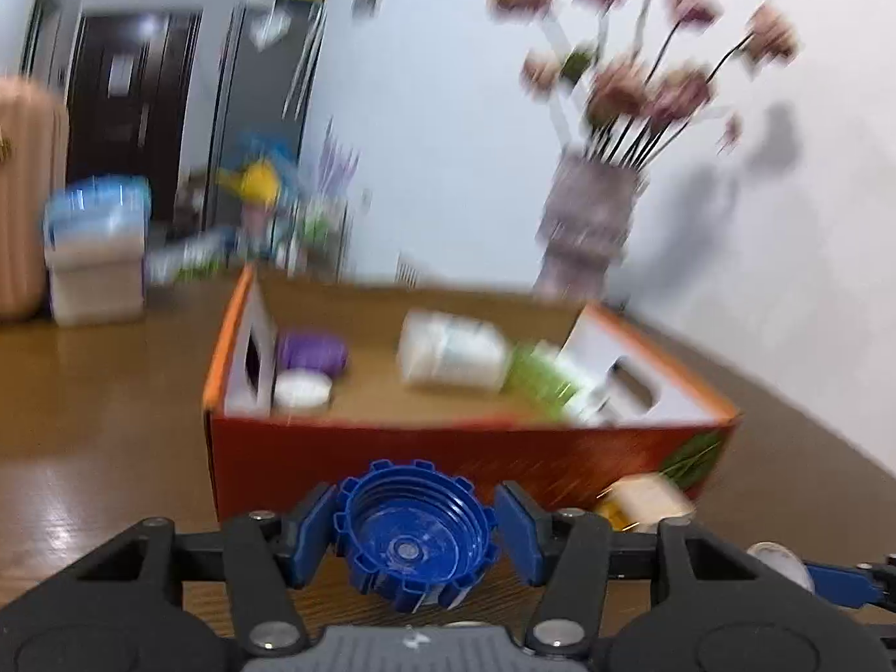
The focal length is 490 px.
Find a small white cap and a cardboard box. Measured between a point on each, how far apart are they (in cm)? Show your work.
Small white cap: at (299, 389), depth ≈ 33.7 cm
Cardboard box: at (266, 457), depth ≈ 19.9 cm
Offset across the image ≈ 3.1 cm
Depth offset = 33.7 - 19.9 = 13.8 cm
Straight-line distance = √(offset across the image² + depth offset²) = √(3.1² + 13.8²) = 14.1 cm
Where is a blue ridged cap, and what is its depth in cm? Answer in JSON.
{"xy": [415, 534], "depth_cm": 14.3}
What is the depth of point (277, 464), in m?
0.202
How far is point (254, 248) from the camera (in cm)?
248.0
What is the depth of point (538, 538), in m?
0.101
